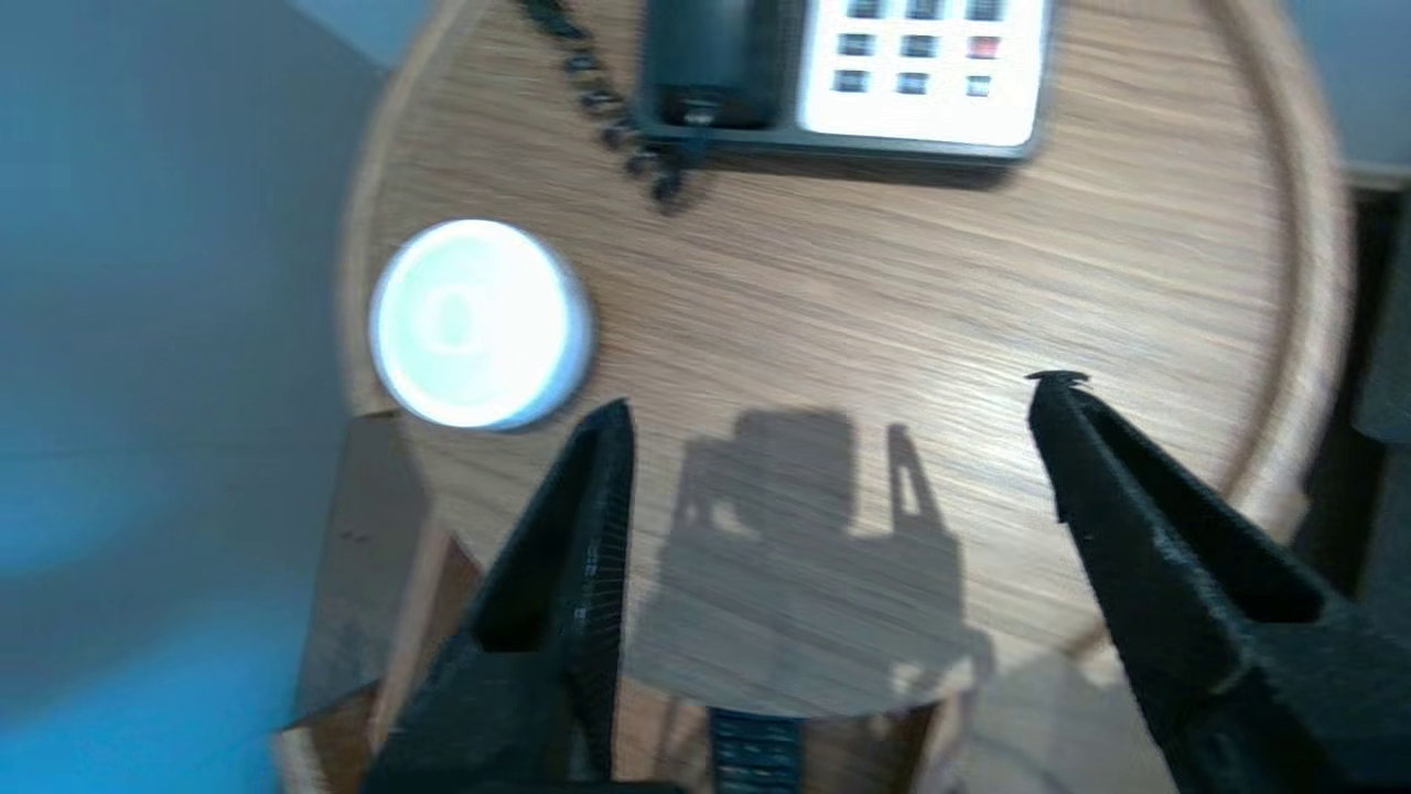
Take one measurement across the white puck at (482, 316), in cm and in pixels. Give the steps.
Physical size ≈ 8.2 cm
Opposite edges: (475, 429), (489, 220)
Size in pixels = √((489 - 475)² + (429 - 220)²) = 209 px
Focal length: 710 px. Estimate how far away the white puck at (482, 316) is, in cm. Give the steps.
Distance = focal length · physical size / size in pixels = 710 · 8.2 / 209 = 27.9 cm
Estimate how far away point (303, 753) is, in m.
0.342
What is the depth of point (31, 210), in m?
0.575
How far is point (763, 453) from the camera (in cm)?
30.5
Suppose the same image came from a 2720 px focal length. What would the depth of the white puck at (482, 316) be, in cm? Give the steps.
Distance = focal length · physical size / size in pixels = 2720 · 8.2 / 209 = 106.7 cm
